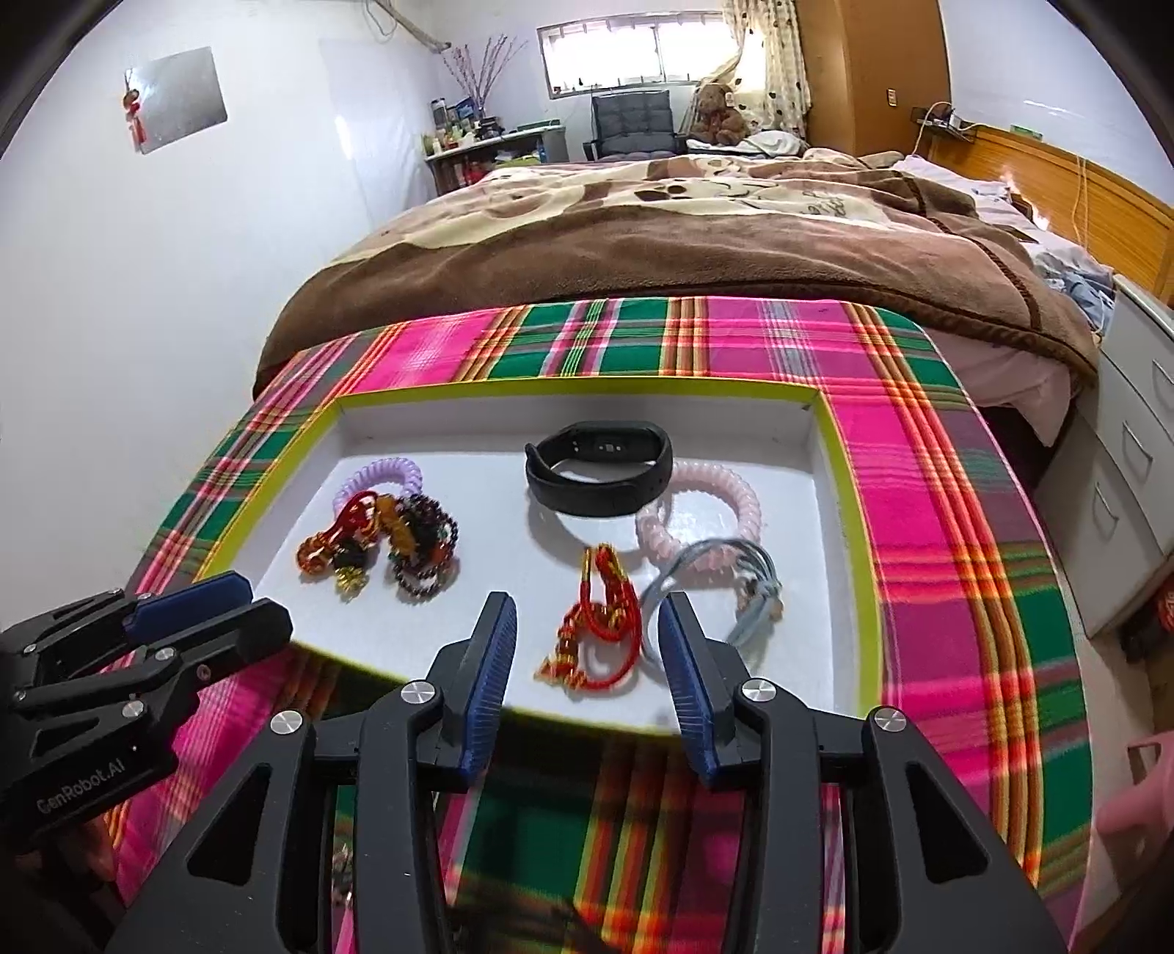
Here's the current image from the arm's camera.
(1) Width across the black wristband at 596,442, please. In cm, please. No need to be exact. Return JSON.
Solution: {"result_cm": 6}
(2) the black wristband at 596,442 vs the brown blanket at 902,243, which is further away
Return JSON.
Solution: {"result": "brown blanket"}
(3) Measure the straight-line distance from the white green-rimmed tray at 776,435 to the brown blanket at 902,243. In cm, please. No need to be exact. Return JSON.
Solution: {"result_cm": 70}
